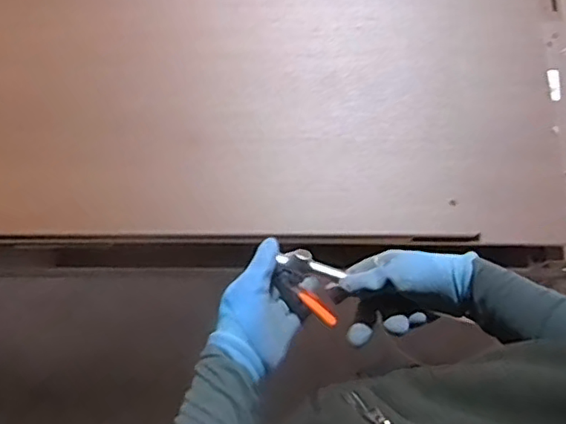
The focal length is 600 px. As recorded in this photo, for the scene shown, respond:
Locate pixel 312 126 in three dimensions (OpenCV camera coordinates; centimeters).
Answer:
(5.0, -14.6, 100.5)

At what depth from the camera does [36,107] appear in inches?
42.13

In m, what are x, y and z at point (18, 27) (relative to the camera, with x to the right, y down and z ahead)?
(-0.473, -0.333, 1.060)

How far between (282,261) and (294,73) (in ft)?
1.544

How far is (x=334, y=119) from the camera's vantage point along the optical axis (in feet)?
3.287

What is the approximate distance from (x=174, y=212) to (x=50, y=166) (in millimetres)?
235

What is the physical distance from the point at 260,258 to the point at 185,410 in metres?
0.161

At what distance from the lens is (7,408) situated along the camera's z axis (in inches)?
63.30

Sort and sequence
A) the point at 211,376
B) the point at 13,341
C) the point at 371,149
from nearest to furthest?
the point at 211,376 < the point at 371,149 < the point at 13,341

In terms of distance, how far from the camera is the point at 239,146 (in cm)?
103.6

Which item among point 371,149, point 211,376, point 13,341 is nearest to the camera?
point 211,376

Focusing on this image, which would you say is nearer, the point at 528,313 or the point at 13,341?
the point at 528,313

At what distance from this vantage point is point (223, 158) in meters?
1.045

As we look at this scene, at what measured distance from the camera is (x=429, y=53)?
1026 mm

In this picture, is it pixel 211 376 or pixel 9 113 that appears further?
pixel 9 113

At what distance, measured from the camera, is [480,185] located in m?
1.009

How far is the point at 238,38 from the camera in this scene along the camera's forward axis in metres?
1.019

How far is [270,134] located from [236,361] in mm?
547

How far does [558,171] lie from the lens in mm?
1020

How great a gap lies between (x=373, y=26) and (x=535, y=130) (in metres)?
0.338

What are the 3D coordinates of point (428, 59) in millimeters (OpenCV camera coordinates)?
(256, -268, 1025)

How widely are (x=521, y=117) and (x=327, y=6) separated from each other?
0.396 meters
